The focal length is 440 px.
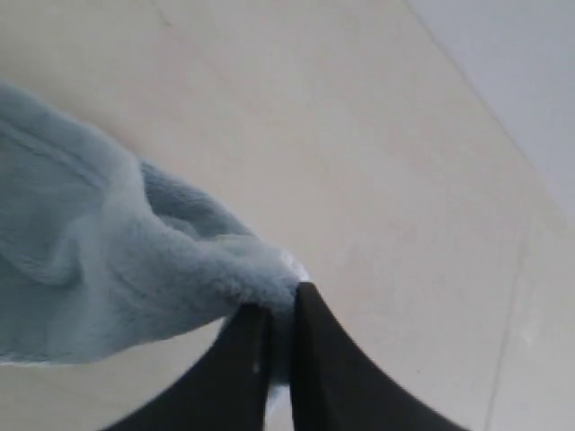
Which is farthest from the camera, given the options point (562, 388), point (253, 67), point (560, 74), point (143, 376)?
point (562, 388)

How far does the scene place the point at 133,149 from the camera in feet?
0.911

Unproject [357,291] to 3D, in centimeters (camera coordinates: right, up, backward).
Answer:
(5.9, -7.9, -37.0)

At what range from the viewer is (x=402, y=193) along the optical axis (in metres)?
0.427

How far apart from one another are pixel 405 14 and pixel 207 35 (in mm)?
254

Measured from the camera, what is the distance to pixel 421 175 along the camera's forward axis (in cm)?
44.9

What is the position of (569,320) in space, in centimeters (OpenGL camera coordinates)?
(36.6, -15.9, -57.8)

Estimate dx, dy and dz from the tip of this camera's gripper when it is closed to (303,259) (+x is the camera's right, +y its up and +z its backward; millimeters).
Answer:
(14, -17, -222)

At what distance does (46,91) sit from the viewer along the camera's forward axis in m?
0.254

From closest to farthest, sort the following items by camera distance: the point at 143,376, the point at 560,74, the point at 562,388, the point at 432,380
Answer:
the point at 143,376 → the point at 432,380 → the point at 560,74 → the point at 562,388

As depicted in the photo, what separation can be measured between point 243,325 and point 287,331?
1.7 centimetres

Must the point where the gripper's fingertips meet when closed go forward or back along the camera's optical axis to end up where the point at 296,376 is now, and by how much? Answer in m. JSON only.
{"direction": "back", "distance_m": 0.020}

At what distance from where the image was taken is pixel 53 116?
0.780ft

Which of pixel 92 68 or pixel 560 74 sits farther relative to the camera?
pixel 560 74

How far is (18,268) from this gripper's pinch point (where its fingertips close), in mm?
162

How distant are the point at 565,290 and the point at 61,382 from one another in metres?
0.598

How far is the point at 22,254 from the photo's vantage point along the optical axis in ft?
0.718

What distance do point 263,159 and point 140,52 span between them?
4.39 inches

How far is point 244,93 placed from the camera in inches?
13.26

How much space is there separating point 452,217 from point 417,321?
0.405 ft

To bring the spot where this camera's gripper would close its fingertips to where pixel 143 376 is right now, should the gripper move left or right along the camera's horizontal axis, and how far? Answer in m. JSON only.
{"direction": "left", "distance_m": 0.081}

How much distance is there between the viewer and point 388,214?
410mm

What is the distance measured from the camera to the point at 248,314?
96 millimetres

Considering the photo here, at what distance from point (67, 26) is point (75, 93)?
1.65 inches

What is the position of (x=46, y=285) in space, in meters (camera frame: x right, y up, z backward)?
(-0.118, -0.044, -0.221)

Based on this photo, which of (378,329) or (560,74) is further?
(560,74)

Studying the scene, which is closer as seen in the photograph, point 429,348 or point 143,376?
point 143,376
